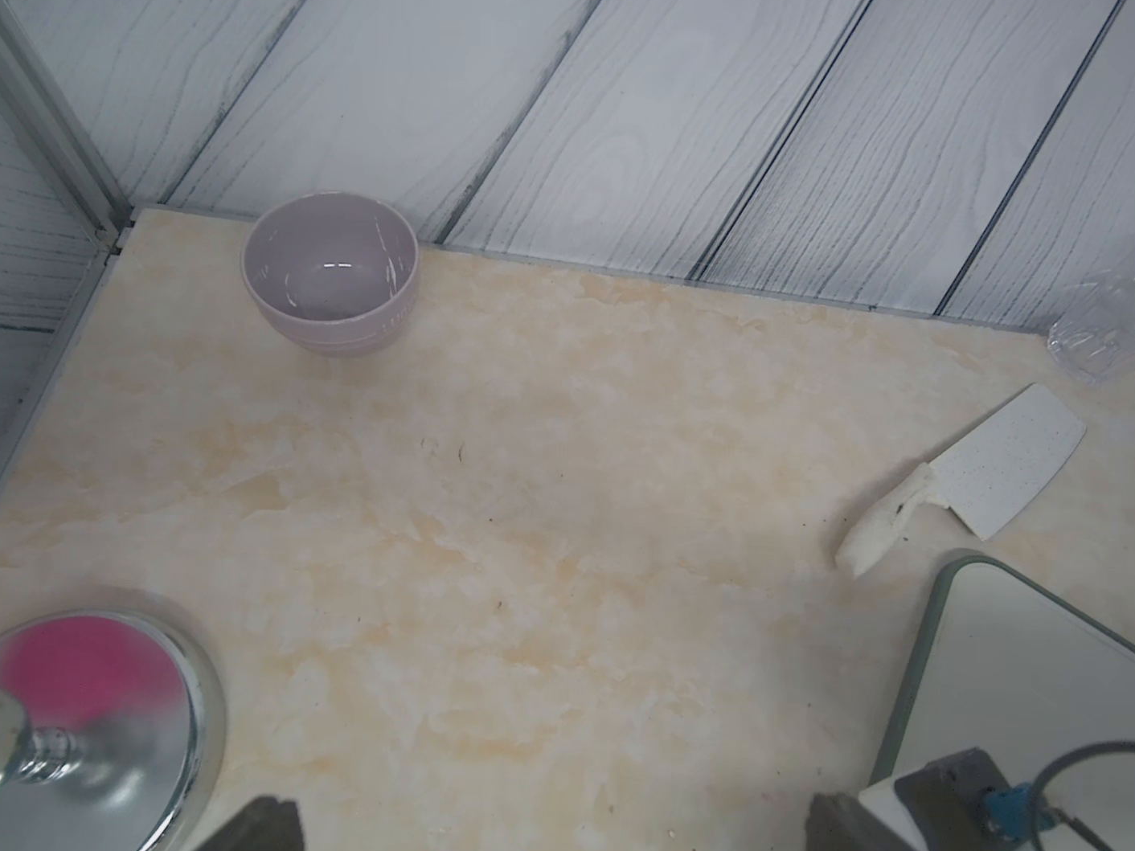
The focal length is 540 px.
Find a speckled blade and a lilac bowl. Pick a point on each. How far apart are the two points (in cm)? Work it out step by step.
Speckled blade: pixel (996, 468), depth ≈ 43.0 cm
Lilac bowl: pixel (332, 250), depth ≈ 40.1 cm
Offset in the image plane ≈ 54.0 cm
Depth offset = 43.0 − 40.1 = 2.9 cm
Total distance = √(offset in the image plane² + depth offset²) = √(54.0² + 2.9²) = 54.1 cm
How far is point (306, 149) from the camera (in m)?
0.415
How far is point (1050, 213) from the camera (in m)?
0.457
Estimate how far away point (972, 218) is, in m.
0.463
